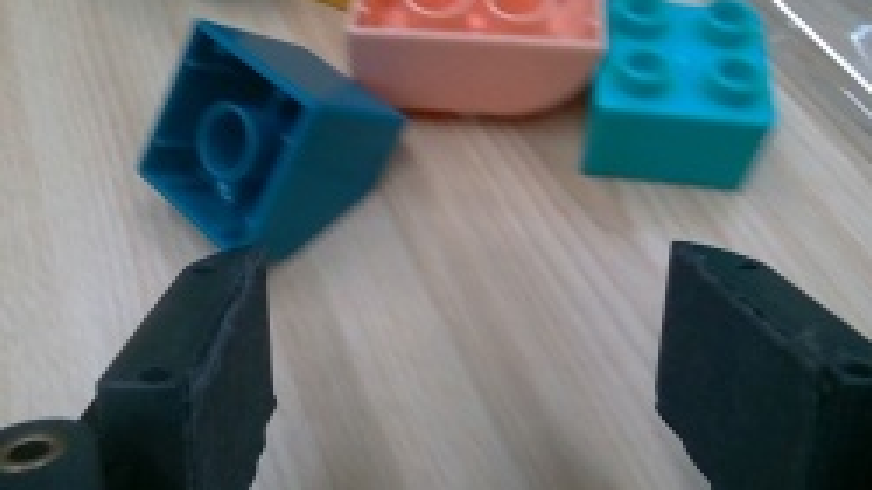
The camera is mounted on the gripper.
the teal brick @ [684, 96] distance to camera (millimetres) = 137
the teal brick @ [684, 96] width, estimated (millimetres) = 32
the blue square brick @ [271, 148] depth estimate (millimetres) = 132
